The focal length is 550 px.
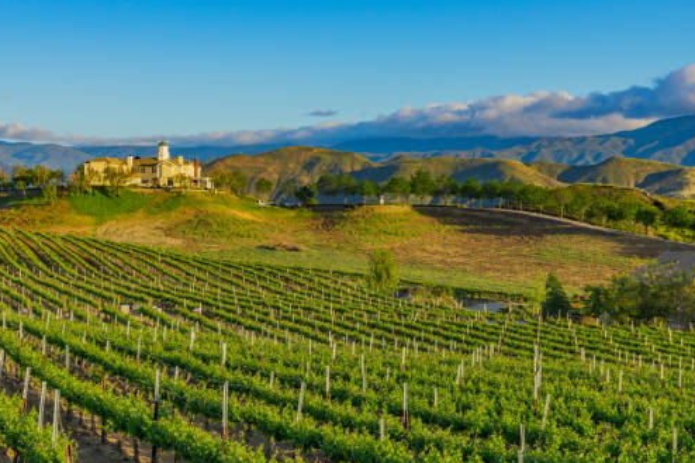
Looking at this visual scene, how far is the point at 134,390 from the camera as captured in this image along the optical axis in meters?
27.2

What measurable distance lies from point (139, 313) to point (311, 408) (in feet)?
108

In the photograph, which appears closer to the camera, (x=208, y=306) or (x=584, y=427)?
(x=584, y=427)

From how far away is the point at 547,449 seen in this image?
18.1 m

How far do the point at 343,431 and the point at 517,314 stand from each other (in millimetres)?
42023

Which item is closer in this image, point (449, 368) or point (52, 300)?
point (449, 368)

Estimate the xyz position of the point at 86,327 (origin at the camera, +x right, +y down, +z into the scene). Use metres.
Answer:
(-18.02, 6.63, 37.34)

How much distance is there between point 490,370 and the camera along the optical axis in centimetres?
3279

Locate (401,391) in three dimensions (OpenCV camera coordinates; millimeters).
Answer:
(2516, 7522, 25924)

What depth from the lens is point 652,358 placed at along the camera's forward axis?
136ft

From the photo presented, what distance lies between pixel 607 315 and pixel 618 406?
35151 millimetres

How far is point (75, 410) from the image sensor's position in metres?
24.8

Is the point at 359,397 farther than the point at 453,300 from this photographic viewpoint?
No

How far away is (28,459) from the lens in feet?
51.4

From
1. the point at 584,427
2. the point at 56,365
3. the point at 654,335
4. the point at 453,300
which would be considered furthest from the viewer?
the point at 453,300

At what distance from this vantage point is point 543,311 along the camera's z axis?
199 ft

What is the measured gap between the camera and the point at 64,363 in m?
31.0

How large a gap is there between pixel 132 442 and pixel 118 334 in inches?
589

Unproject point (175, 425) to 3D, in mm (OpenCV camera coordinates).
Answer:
(-5725, 6455, 18049)

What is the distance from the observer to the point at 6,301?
50.4m

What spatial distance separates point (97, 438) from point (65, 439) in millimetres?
5112

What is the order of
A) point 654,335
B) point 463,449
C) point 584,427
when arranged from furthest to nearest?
1. point 654,335
2. point 584,427
3. point 463,449

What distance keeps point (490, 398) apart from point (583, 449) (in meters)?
7.83
